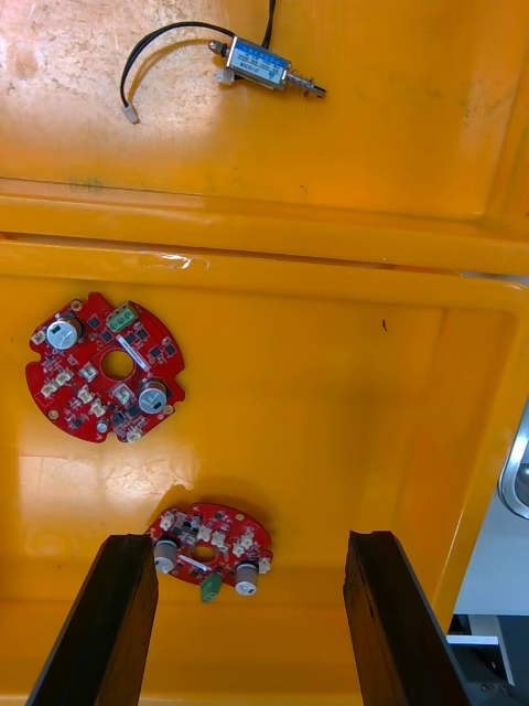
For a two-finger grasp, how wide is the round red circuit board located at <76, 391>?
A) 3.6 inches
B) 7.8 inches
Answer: A
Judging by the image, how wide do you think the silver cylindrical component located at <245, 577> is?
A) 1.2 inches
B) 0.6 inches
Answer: B
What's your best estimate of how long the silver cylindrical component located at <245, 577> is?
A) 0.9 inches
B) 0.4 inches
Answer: A
